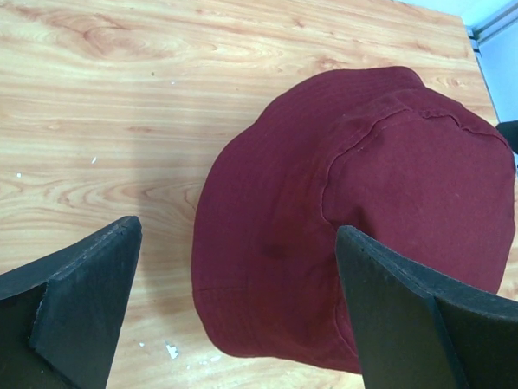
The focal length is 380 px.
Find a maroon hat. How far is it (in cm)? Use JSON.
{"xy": [364, 152], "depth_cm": 19.5}
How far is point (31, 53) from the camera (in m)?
0.36
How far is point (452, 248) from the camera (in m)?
0.20
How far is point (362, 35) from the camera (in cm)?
57.6
